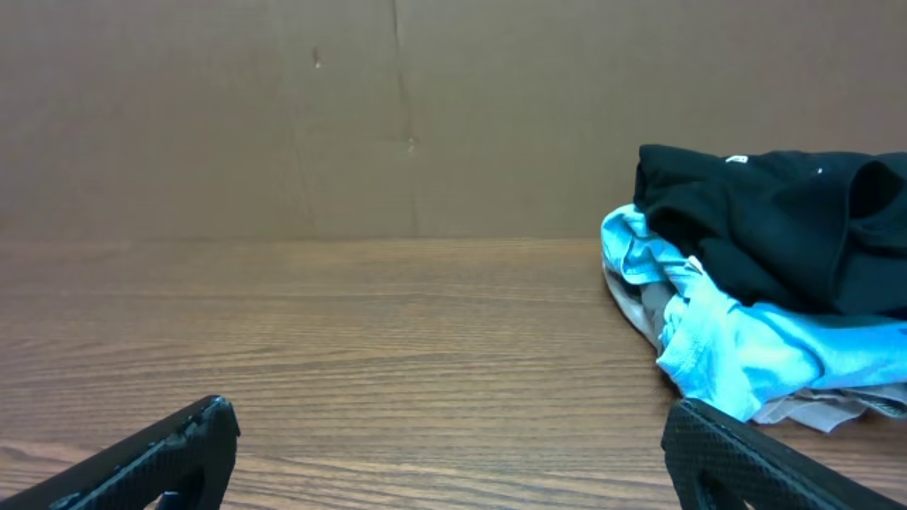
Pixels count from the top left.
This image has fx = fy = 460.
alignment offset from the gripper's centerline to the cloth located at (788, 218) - Right by 22.7 cm, down by 3.5 cm.
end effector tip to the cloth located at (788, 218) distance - 31.8 cm.
